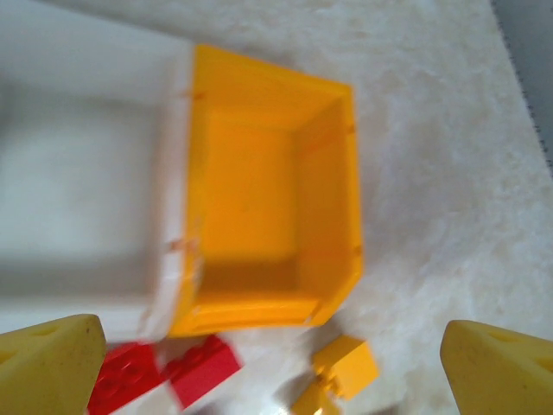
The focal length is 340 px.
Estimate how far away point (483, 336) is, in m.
0.08
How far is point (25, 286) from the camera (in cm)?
21.7
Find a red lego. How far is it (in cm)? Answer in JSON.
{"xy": [208, 363], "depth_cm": 22.6}
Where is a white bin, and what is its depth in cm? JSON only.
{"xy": [95, 101], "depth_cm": 25.0}
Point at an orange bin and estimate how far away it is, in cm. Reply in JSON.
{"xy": [273, 245], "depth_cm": 29.0}
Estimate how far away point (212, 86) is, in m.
0.24
